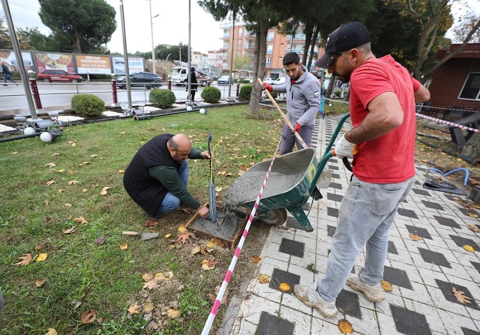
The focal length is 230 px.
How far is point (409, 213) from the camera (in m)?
3.658
